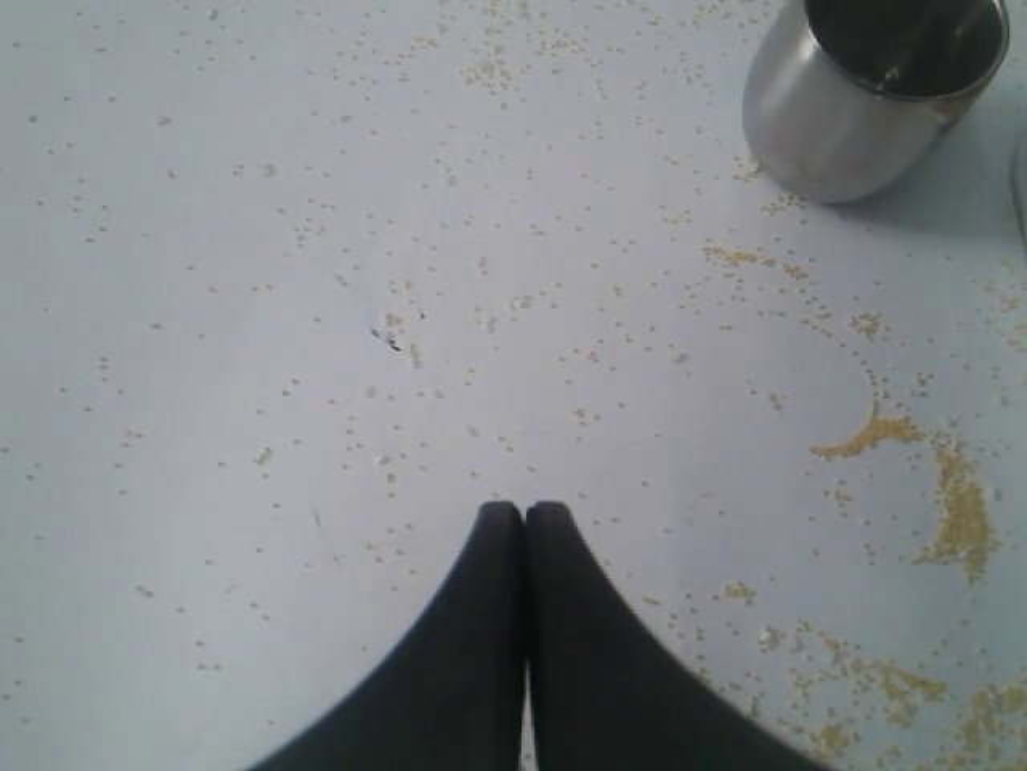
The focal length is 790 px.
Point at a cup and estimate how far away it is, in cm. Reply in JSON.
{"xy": [859, 95], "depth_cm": 25.1}
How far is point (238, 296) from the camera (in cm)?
29.9
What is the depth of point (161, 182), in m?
0.313
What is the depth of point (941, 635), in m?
0.266
